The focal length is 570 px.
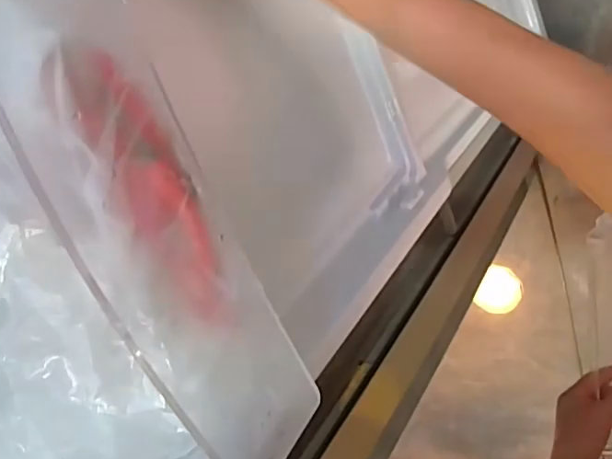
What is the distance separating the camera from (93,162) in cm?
19.1

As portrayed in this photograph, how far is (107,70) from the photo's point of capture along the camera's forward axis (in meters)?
0.198

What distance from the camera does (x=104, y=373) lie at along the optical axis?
0.628 ft

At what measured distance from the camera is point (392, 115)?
1.559 ft

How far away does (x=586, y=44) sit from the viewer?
3.023ft

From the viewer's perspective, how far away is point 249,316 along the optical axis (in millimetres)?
242

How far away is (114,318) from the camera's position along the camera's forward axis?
0.613 ft

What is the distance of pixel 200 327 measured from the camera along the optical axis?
0.224m

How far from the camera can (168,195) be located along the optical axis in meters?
0.214
